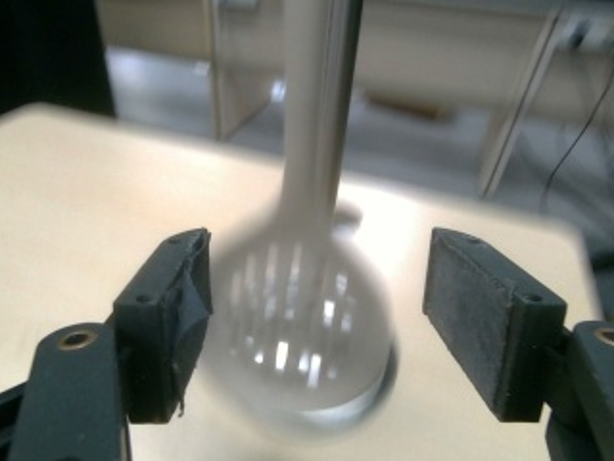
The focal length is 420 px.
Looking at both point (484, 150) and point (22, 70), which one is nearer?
point (22, 70)

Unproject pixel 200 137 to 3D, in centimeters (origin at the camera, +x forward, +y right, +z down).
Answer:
(211.8, -55.0, -47.9)

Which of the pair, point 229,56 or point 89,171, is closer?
point 89,171

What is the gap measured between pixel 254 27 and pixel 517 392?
6.086 feet

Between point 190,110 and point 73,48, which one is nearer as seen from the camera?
point 73,48

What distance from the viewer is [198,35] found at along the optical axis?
69.41 inches

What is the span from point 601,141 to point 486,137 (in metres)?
0.403

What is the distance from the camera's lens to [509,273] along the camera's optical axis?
7.9cm

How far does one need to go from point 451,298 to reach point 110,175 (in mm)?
511

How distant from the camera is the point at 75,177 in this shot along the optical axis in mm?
505

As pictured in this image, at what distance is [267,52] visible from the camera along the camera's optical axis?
174.6 cm

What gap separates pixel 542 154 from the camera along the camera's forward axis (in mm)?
1908

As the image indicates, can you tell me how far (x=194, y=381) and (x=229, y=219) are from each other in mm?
193

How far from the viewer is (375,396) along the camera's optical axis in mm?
307

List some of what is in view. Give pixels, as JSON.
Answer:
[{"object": "spoon", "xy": [304, 308]}]

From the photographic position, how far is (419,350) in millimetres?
344

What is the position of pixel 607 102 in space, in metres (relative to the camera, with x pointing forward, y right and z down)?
(1.440, 0.995, -0.424)

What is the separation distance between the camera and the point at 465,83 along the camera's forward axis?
5.084 ft
